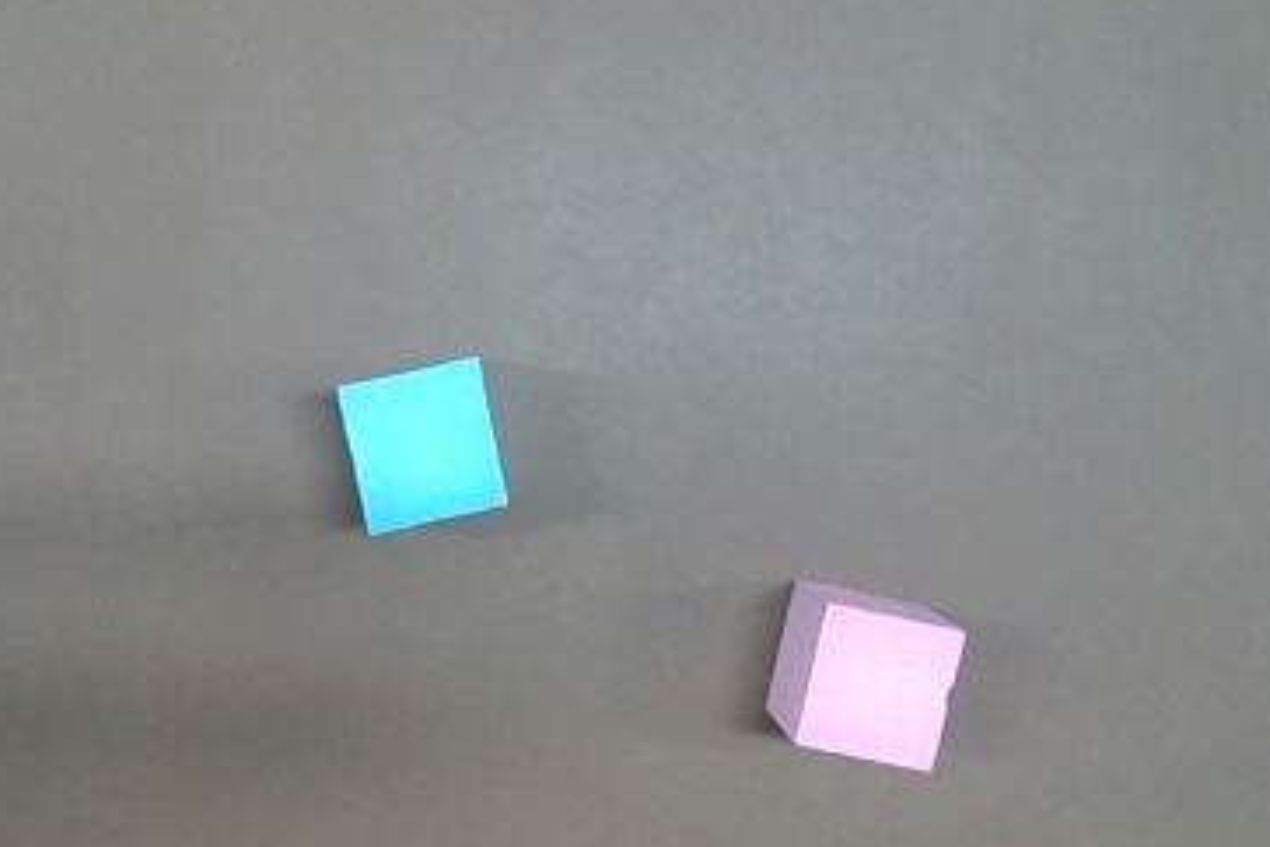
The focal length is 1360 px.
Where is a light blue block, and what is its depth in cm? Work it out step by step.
Pixel: (418, 428)
Edges: (408, 374), (439, 521)
Size in the image = √((439 − 408)² + (521 − 374)²) = 150 px
Physical size ≈ 6.0 cm
Depth = focal length × physical size ÷ size in the image = 1360 × 6.0 ÷ 150 = 54.4 cm
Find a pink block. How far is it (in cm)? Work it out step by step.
Pixel: (869, 666)
Edges: (847, 753), (882, 599)
Size in the image = √((882 − 847)² + (753 − 599)²) = 158 px
Physical size ≈ 6.5 cm
Depth = focal length × physical size ÷ size in the image = 1360 × 6.5 ÷ 158 = 55.9 cm
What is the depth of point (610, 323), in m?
0.593
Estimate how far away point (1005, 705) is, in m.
0.620
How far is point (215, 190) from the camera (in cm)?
58.2
